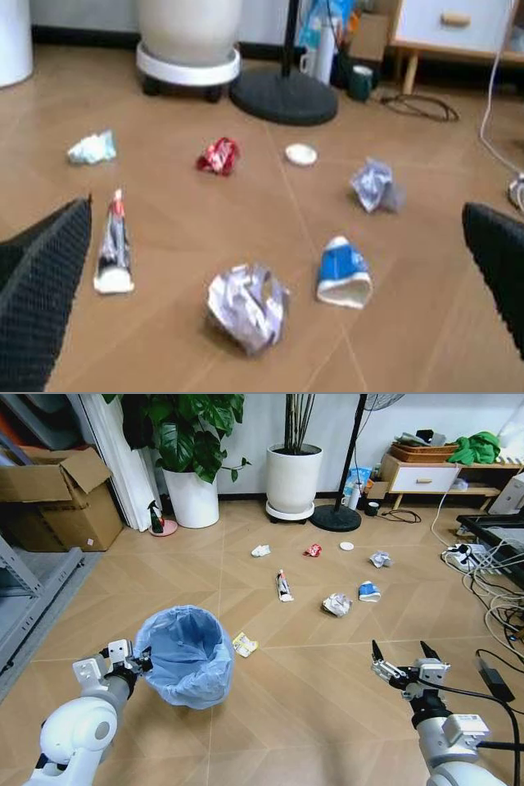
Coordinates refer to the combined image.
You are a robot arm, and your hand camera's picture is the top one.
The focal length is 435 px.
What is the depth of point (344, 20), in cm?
186.7
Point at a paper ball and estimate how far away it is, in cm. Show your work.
Pixel: (246, 305)
Endpoints: (224, 330), (276, 278)
Apparent size = √((276 − 224)² + (330 − 278)²) = 74 px
Physical size ≈ 12.1 cm
Depth = focal length × physical size / apparent size = 435 × 12.1 / 74 = 71.1 cm
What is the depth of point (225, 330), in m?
0.791
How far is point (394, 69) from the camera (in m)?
2.103
